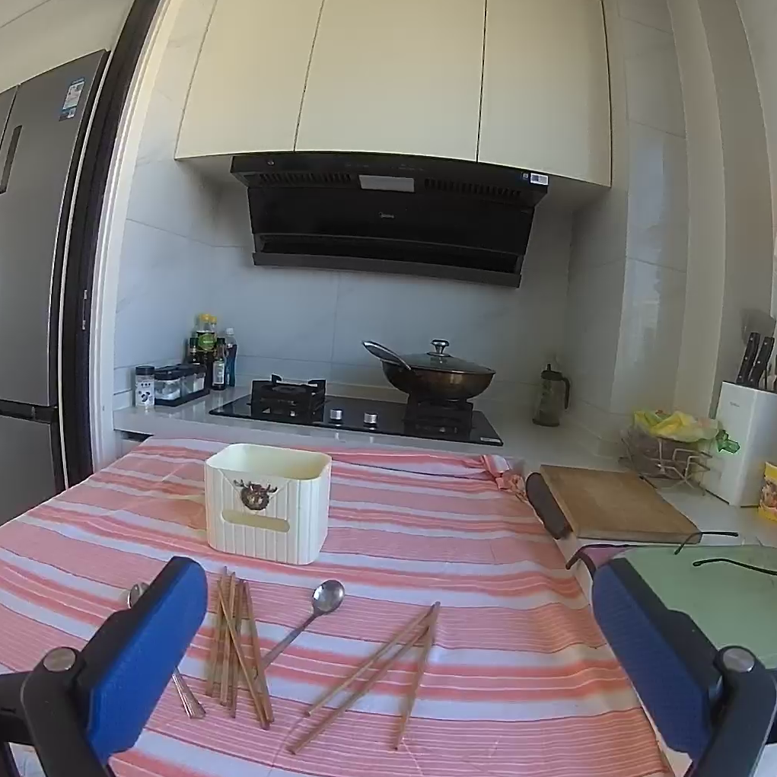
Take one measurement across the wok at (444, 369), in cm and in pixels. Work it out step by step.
Actual span ≈ 30.2 cm
Edges: (382, 367), (494, 372)
Apparent span = √((494 − 382)² + (372 − 367)²) = 112 px
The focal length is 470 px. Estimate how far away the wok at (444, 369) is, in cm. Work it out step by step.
Distance from the camera = focal length × actual span / apparent span = 470 × 30.2 / 112 = 126.7 cm
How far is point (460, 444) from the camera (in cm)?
108.3
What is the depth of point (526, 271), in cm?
148.2
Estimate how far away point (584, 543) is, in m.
0.59
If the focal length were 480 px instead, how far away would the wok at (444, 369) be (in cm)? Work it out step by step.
Distance from the camera = focal length × actual span / apparent span = 480 × 30.2 / 112 = 129.4 cm
